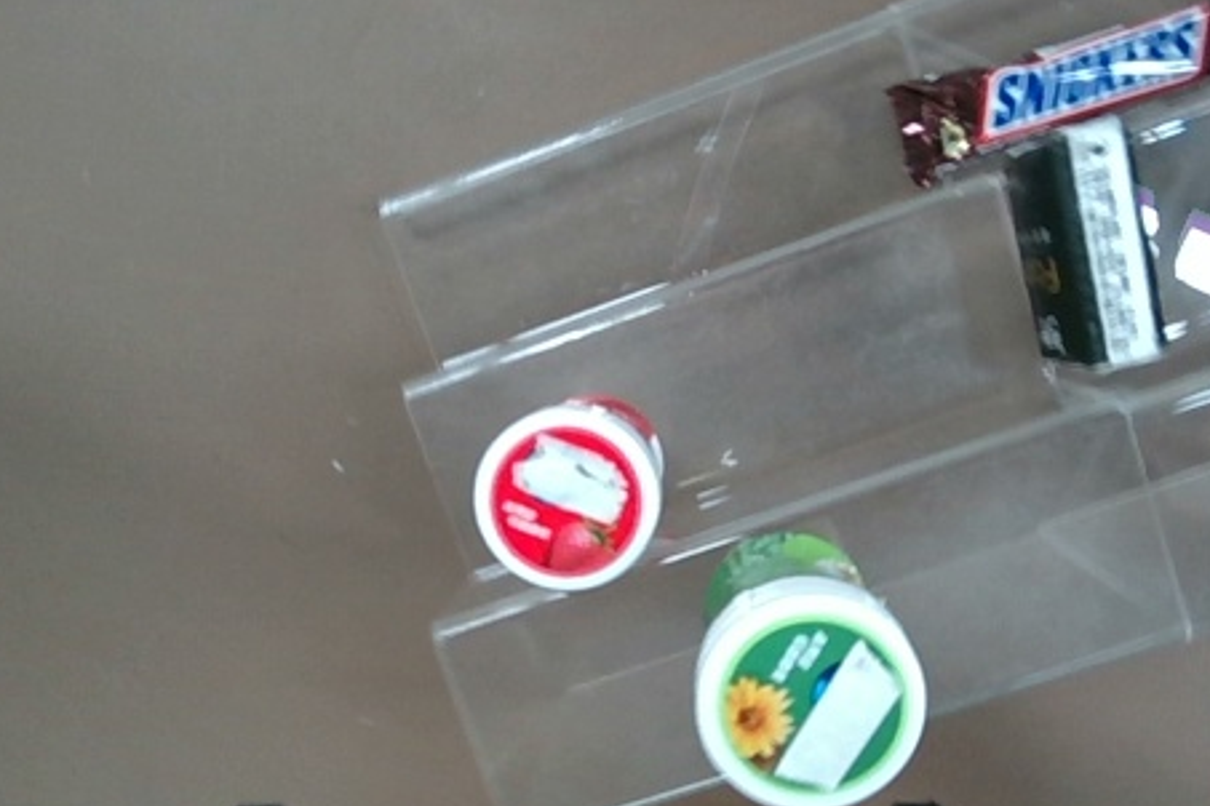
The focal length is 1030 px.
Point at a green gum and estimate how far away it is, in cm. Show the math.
Location: (810, 684)
Opposite edges: (695, 672), (925, 672)
Size in the image = 925 − 695 = 230 px
Physical size ≈ 5.5 cm
Depth = focal length × physical size ÷ size in the image = 1030 × 5.5 ÷ 230 = 24.6 cm
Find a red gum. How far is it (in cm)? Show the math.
Location: (570, 489)
Opposite edges: (568, 401), (568, 591)
Size in the image = 591 − 401 = 190 px
Physical size ≈ 5.7 cm
Depth = focal length × physical size ÷ size in the image = 1030 × 5.7 ÷ 190 = 30.9 cm
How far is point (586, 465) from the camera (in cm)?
30.3
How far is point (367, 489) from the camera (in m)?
0.482
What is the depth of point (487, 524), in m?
0.306
